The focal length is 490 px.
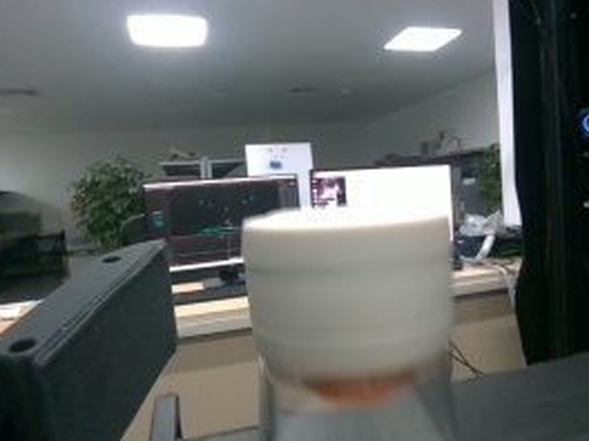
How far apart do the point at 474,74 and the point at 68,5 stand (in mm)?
3763

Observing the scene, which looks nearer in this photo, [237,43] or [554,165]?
[554,165]

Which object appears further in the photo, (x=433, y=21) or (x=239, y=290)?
(x=433, y=21)

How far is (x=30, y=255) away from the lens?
598.7 centimetres

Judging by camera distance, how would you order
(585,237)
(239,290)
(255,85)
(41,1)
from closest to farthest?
(585,237), (239,290), (41,1), (255,85)

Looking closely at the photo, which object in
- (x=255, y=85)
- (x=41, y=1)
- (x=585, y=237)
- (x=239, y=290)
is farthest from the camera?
(x=255, y=85)

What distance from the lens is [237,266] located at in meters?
1.808

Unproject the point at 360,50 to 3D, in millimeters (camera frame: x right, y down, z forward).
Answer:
(617, -1580, 4463)

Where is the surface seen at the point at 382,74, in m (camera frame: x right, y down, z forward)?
(0.925, -1.521, 4.993)

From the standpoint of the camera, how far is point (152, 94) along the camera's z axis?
5.285 metres

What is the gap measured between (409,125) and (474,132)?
3.276 feet

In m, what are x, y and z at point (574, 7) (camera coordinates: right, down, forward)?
(0.718, -0.548, 1.170)

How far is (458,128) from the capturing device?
5.209 metres

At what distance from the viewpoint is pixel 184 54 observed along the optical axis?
4479 mm

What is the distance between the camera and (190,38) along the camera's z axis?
13.650ft

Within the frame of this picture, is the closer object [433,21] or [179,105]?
[433,21]

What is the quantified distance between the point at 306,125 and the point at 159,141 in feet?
5.995

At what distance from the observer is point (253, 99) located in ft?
18.391

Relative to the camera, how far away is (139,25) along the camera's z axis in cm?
392.8

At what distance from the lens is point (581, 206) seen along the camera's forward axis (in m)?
1.155

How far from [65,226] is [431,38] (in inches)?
181.75

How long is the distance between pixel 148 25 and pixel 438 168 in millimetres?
3015

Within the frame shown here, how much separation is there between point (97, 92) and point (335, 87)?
244.7 centimetres
